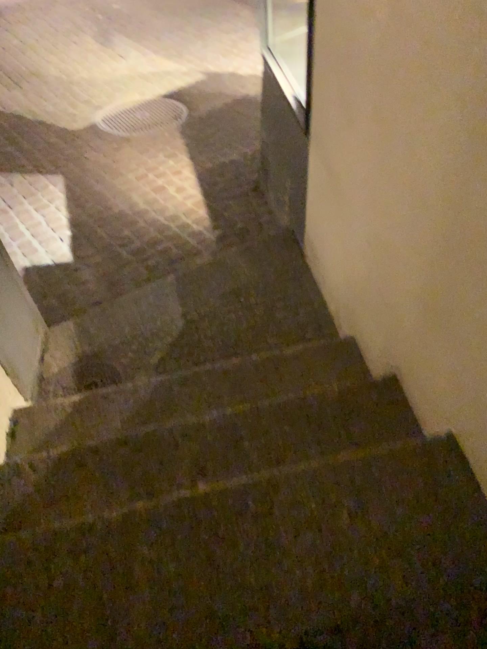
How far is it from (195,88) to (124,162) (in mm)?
1515

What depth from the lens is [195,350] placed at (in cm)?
229

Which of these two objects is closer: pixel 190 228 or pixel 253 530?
pixel 253 530

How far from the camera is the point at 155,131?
4145 mm

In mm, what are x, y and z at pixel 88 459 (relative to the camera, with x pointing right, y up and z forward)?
(-451, -415, 1570)

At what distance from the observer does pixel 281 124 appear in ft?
9.05

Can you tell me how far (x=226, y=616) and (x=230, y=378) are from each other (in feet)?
3.50

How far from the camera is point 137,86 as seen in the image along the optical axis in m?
4.85

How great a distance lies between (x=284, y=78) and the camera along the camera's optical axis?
107 inches

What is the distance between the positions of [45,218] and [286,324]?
69.8 inches

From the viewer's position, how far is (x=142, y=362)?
222 centimetres

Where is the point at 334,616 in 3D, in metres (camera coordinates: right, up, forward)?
(0.18, -0.59, 1.06)

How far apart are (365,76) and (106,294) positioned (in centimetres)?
167

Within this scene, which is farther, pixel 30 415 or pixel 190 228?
pixel 190 228

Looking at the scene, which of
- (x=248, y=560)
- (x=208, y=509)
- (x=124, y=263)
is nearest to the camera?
(x=248, y=560)

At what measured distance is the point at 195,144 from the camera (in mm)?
3963

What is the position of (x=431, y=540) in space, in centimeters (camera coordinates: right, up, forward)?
(40, -48, 115)

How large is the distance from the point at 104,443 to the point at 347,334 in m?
1.07

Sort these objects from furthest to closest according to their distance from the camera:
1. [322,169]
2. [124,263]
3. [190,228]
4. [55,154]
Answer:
[55,154]
[190,228]
[124,263]
[322,169]

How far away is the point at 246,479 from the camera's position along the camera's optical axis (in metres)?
1.39

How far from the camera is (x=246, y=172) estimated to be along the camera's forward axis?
3633mm

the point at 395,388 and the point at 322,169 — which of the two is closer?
the point at 395,388

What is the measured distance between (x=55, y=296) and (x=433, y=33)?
85.7 inches
